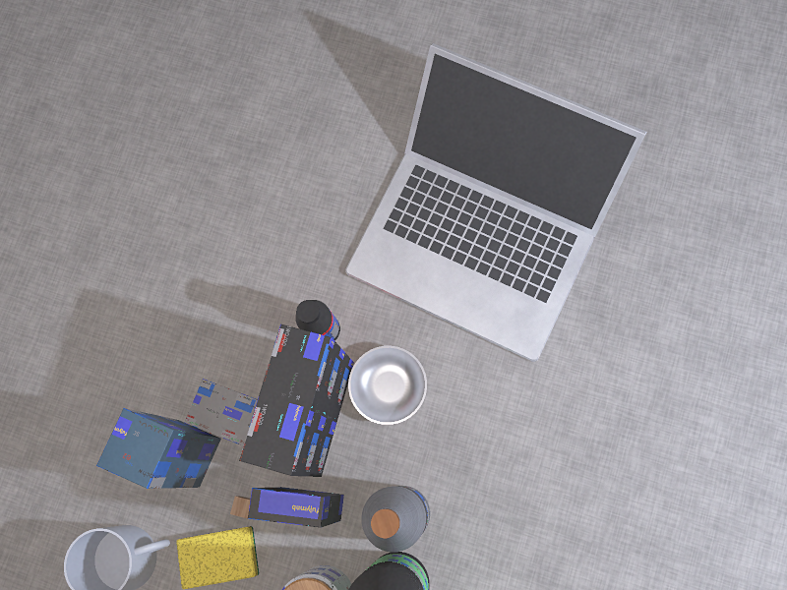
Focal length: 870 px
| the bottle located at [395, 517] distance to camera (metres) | 0.92 |
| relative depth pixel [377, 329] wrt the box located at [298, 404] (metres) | 0.24 |
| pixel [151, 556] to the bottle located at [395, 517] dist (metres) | 0.46 |
